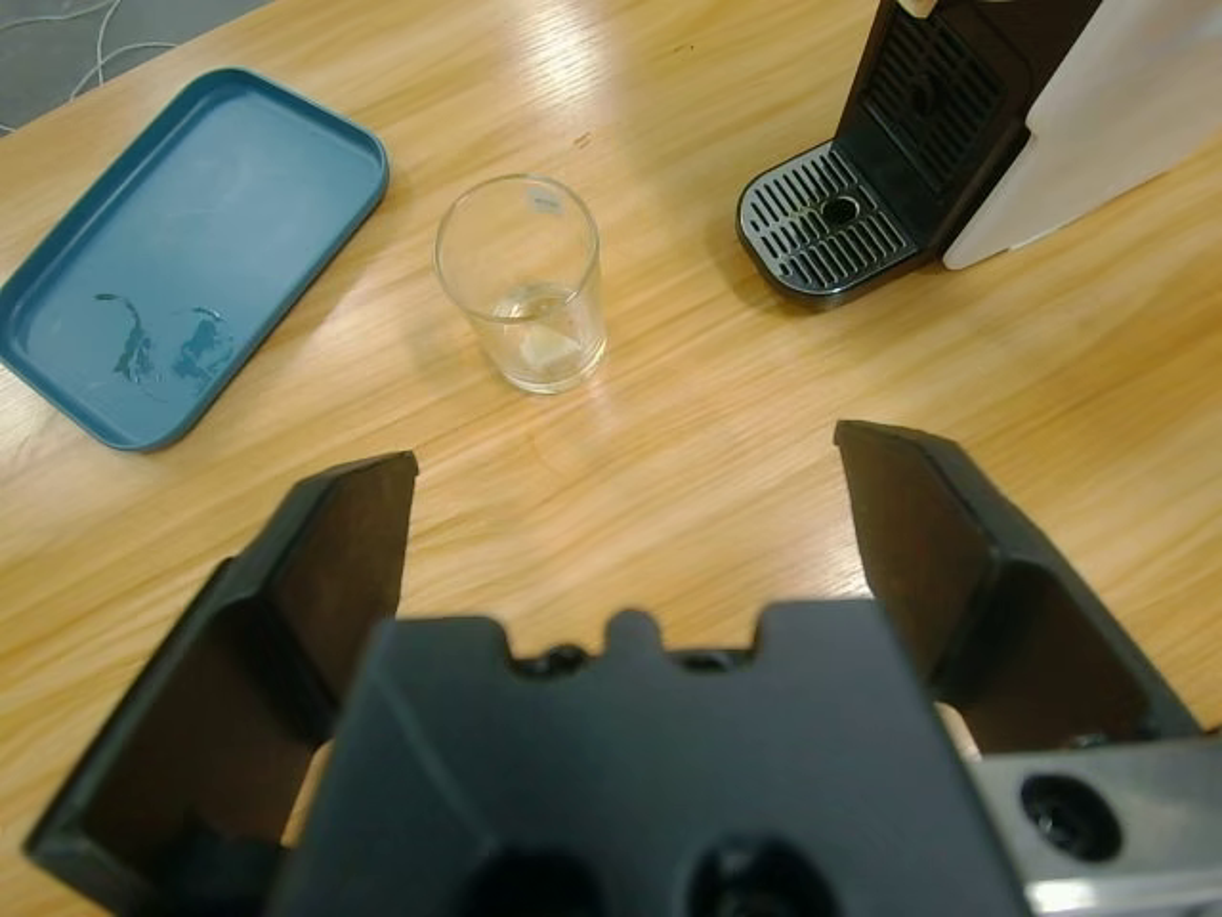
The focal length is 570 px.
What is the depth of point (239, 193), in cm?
35.6
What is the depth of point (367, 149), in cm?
35.6
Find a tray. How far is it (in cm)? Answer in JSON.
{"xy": [113, 325], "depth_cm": 34.0}
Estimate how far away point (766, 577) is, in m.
0.290
